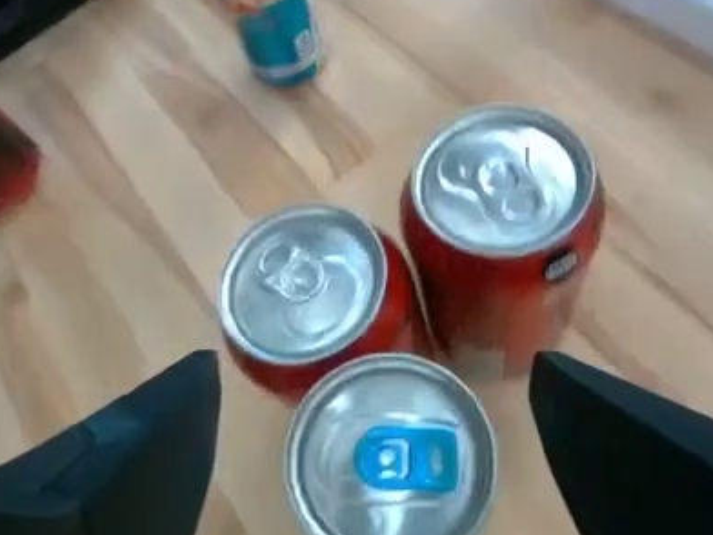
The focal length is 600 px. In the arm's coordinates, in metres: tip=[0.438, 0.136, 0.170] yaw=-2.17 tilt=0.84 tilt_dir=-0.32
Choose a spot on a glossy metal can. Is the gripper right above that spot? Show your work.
Glossy metal can: pixel (393, 439)
Spot straight below the gripper: (428, 426)
Gap right in the image ≈ -0.009 m
Gap up in the image ≈ -0.003 m
Image right, in the arm's axes = (cos(yaw), sin(yaw)) = (cos(-2.17), sin(-2.17)) = (-0.564, -0.826)
Image up, in the arm's axes = (-sin(yaw), cos(yaw)) = (0.826, -0.564)
Move = gap right · image right + gap up · image up = -0.009 · (-0.564, -0.826) + (-0.003) · (0.826, -0.564) = (0.003, 0.009) m
New position = tip + move = (0.438, 0.136) + (0.003, 0.009) = (0.441, 0.145) m
Distance to move = √(0.003² + 0.009²) = 0.009 m
Lined up (within 0.02 m)? 0.009 < 0.02, so yes
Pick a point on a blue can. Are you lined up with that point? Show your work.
Blue can: pixel (259, 2)
Spot straight below the gripper: (428, 426)
Gap right in the image ≈ -0.084 m
Gap up in the image ≈ 0.242 m
Image right, in the arm's axes = (cos(yaw), sin(yaw)) = (cos(-2.17), sin(-2.17)) = (-0.564, -0.826)
Image up, in the arm's axes = (-sin(yaw), cos(yaw)) = (0.826, -0.564)
Move = gap right · image right + gap up · image up = -0.084 · (-0.564, -0.826) + 0.242 · (0.826, -0.564) = (0.247, -0.067) m
New position = tip + move = (0.438, 0.136) + (0.247, -0.067) = (0.685, 0.069) m
Distance to move = √(0.247² + (-0.067)²) = 0.256 m
Lined up (within 0.02 m)? 0.256 ≥ 0.02, so no
